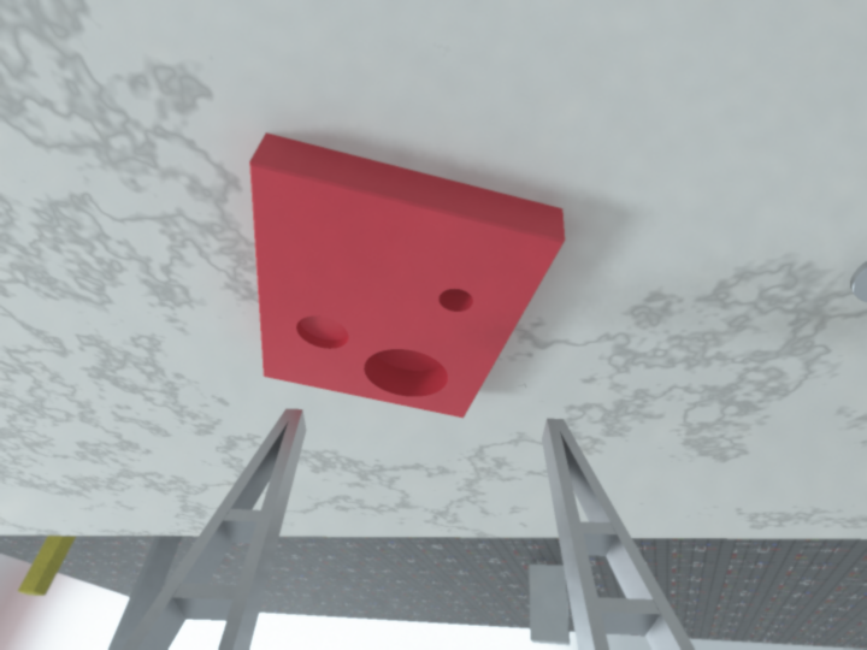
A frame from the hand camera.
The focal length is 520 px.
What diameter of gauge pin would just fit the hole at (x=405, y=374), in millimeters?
Roughly 26 millimetres.
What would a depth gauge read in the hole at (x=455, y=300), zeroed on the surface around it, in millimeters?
Roughly 6 millimetres.
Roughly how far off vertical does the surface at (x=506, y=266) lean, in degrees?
Roughly 90 degrees.
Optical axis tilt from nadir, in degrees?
Roughly 51 degrees.
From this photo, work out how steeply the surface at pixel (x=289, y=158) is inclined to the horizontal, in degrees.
Roughly 90 degrees.
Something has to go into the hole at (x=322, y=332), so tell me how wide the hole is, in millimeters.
Roughly 15 millimetres.
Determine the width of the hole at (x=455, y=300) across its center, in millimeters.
Roughly 9 millimetres.
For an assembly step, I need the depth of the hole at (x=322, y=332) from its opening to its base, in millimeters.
Roughly 3 millimetres.
